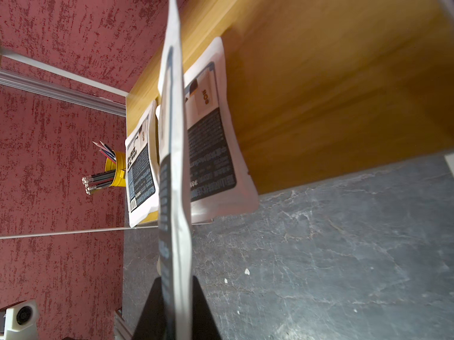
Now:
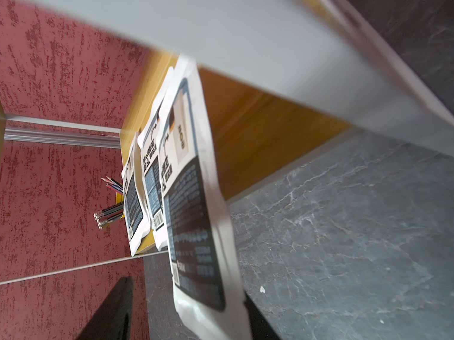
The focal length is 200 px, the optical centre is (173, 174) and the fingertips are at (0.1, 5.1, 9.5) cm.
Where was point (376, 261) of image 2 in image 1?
[362, 260]
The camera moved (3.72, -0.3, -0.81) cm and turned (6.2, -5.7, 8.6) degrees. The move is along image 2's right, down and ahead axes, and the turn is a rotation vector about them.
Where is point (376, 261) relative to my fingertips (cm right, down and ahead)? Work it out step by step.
In image 1: (362, 260)
Lens distortion: small
Corrected for the turn = (362, 260) rotated by (-6.2, 5.7, -8.6) degrees = (430, 262)
Parallax in x = 430 − 376 = 54 px
Pixels from centre = 430 − 173 = 257 px
Depth = (focal length × move right − pixels from centre × move ahead) / parallax = (200 × 3.72 − 257 × (-0.81)) / 54 = (744 − (-208.17)) / 54 = 952.17 / 54 = 17.6 cm
Right of the camera ≈ 17.9 cm
Down from the camera ≈ 7.2 cm
From the fingertips = (right, down, depth) − fingertips = (17.9, 7.2, 17.6) − (0.1, 5.1, 9.5) = (17.8, 2.1, 8.1) cm
Is that point where the fingertips would close? no
